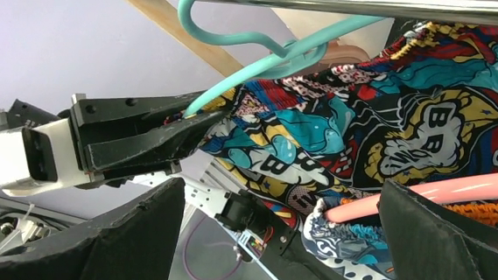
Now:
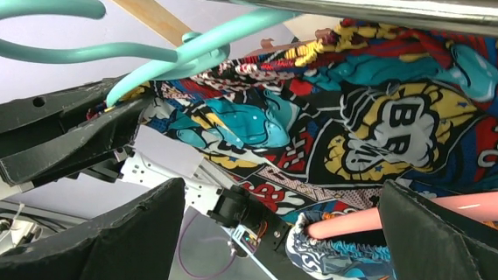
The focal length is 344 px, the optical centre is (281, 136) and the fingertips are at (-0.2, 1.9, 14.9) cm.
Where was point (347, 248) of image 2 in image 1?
[365, 230]
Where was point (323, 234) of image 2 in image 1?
[342, 218]
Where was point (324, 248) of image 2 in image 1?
[342, 231]
